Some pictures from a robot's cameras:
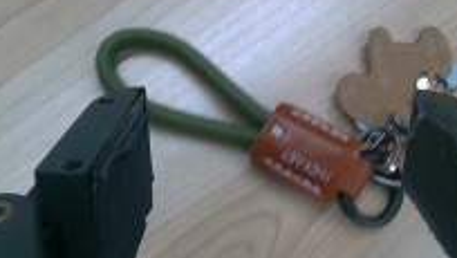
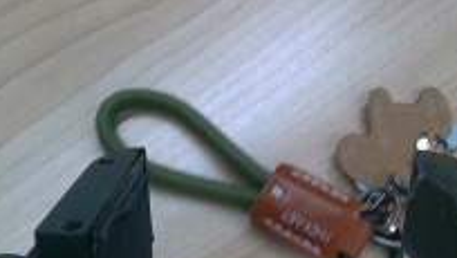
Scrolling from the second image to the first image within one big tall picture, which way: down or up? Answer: down
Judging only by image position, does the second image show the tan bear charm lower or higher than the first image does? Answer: lower
